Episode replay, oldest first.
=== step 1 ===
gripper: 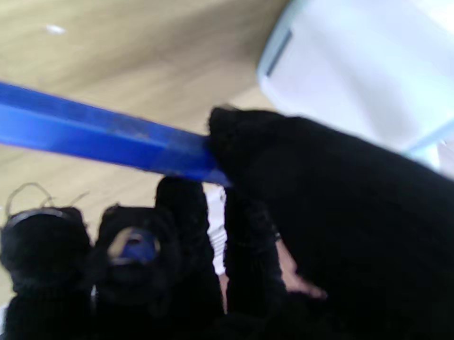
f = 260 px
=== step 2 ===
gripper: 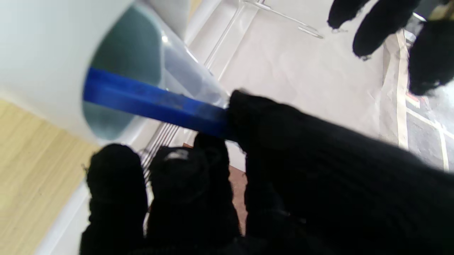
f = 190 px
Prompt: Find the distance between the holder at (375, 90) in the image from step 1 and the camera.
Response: 153 millimeters

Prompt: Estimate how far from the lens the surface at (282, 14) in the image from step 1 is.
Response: 174 millimeters

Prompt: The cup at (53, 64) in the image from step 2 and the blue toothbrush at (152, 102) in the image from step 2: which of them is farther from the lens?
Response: the blue toothbrush

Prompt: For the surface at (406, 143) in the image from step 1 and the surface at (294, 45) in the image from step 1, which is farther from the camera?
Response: the surface at (294, 45) in the image from step 1

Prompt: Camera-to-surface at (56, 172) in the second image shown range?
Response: 261 millimeters

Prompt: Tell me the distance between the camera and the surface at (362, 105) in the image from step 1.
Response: 155 millimeters

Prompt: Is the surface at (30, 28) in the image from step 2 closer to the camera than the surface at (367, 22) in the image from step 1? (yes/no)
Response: yes

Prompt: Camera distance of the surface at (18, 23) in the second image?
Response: 63 millimeters

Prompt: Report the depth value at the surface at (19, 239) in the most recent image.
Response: 250 millimeters

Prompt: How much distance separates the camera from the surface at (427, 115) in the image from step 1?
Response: 143 millimeters

